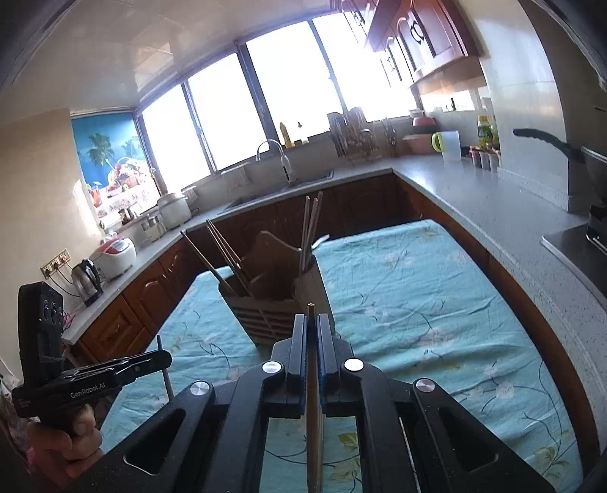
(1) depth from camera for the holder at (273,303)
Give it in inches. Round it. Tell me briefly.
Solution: The distance between the lens and the holder at (273,303) is 12in.
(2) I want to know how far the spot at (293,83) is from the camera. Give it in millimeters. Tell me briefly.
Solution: The camera is separated from the spot at (293,83) by 1552mm.
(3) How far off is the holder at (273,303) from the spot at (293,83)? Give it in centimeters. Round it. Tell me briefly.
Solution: Straight-line distance, the spot at (293,83) to the holder at (273,303): 199cm.
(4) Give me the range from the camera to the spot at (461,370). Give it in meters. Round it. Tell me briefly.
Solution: The distance from the camera to the spot at (461,370) is 0.22m.
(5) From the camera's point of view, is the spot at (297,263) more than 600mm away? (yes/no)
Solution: no
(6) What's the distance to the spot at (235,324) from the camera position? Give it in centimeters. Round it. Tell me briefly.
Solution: The spot at (235,324) is at a depth of 47cm.
